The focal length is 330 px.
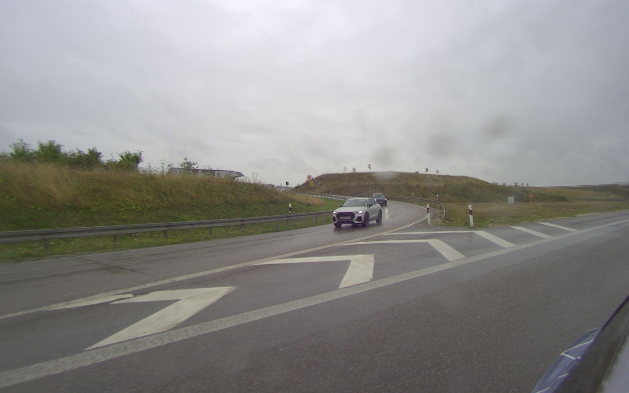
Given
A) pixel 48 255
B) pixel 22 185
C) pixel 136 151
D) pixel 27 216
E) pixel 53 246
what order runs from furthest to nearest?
pixel 136 151 → pixel 22 185 → pixel 27 216 → pixel 53 246 → pixel 48 255

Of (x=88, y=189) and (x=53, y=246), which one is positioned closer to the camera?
(x=53, y=246)

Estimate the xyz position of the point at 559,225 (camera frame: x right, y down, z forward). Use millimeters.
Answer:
(12197, 1527, 15923)

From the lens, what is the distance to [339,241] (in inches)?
418

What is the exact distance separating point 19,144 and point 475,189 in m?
62.1

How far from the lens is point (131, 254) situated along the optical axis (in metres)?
8.85

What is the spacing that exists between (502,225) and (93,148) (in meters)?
26.8

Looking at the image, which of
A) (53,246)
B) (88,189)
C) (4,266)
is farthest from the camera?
(88,189)

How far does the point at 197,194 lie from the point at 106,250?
10.6 m

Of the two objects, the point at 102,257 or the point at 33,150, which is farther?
the point at 33,150

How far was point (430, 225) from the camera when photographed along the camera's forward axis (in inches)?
602

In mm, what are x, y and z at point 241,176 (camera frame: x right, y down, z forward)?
(-5675, -1281, 26925)

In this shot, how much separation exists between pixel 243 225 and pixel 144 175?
7779 mm

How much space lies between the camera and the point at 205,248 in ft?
32.0

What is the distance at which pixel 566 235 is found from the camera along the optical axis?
38.7 ft

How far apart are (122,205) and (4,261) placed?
25.9ft

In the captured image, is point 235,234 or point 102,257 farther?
point 235,234

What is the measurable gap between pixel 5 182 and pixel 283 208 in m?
16.7

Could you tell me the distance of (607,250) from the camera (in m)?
8.68

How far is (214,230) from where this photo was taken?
1766 centimetres

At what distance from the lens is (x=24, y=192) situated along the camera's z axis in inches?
535

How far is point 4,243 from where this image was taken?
11250 mm

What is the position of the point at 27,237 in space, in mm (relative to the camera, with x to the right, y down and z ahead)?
(-8387, 1270, 9632)
